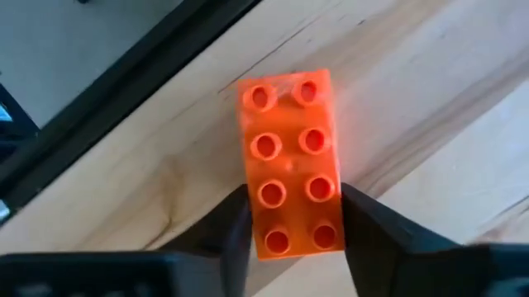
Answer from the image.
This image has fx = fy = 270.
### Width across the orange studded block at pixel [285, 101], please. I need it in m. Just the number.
0.03

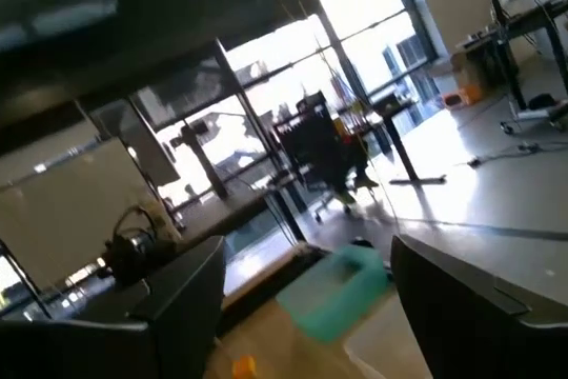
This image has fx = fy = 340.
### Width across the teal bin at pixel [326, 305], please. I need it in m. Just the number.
0.19

